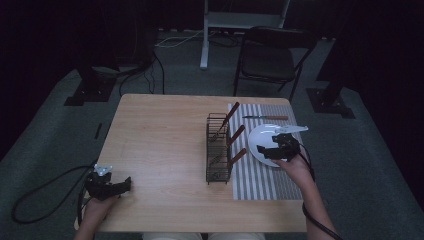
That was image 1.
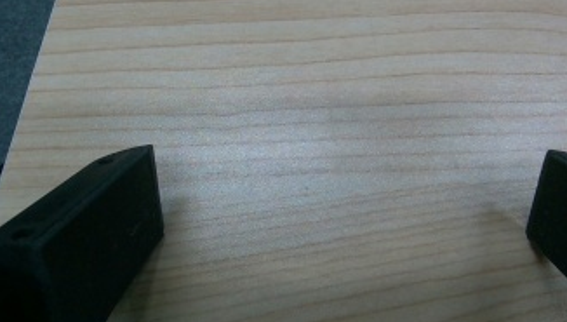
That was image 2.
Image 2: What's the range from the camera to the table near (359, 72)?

I'd estimate 4.5 inches.

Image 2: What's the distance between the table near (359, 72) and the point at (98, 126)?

Around 3.1 inches.

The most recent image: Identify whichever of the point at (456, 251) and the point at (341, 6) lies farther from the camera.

The point at (341, 6) is the farther one.

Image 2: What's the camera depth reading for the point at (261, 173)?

Somewhere near 4.1 inches.

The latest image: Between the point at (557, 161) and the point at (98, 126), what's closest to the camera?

That's the point at (557, 161).

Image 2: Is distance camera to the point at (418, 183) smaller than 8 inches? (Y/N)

Y

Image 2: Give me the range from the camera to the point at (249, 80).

Its depth is about 4.6 inches.

